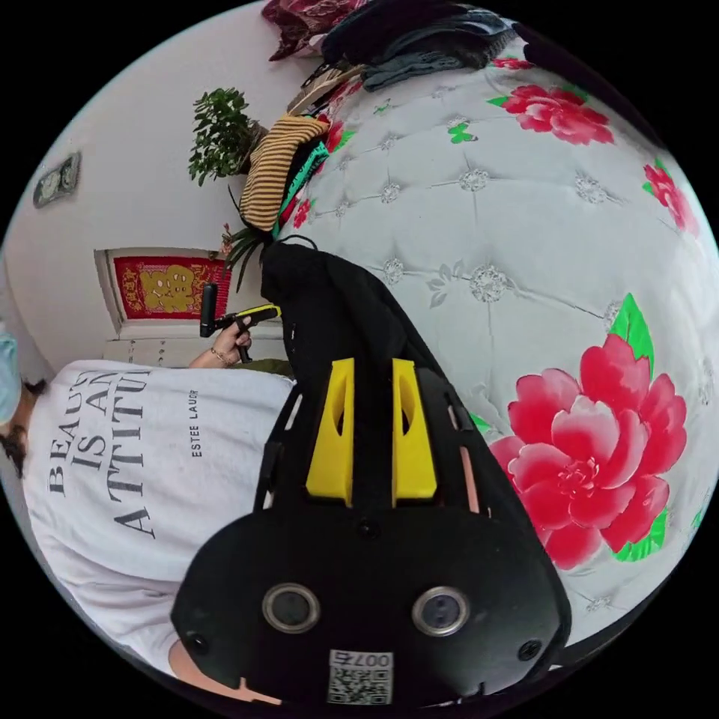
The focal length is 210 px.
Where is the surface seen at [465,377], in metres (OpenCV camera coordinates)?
(0.093, 0.009, 0.174)

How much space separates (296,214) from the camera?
1.434 feet

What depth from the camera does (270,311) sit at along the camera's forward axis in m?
0.426

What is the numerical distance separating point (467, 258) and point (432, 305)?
58 millimetres

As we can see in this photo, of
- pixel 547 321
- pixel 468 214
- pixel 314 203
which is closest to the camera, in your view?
pixel 547 321

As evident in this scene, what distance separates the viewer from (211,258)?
4.161ft

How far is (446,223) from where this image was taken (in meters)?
0.175

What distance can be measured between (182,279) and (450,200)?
2044mm

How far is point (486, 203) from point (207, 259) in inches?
75.82

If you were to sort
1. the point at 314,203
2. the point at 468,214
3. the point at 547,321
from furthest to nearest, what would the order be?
the point at 314,203 > the point at 468,214 > the point at 547,321

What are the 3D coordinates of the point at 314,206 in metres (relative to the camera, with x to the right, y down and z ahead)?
(-0.101, -0.352, 0.373)

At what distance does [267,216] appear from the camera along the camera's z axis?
0.413 m

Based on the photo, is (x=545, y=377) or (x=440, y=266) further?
(x=440, y=266)

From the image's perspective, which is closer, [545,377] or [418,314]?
[545,377]

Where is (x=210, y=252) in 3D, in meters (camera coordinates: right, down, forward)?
(-1.147, -0.880, 1.224)

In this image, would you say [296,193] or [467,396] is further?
[296,193]

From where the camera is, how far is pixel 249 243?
3.358ft

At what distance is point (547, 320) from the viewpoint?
0.120 m

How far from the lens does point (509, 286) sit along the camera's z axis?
0.140 metres

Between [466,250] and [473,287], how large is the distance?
0.124 feet

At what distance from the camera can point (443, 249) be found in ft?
0.597

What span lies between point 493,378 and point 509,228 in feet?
0.439

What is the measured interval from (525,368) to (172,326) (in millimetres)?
2268
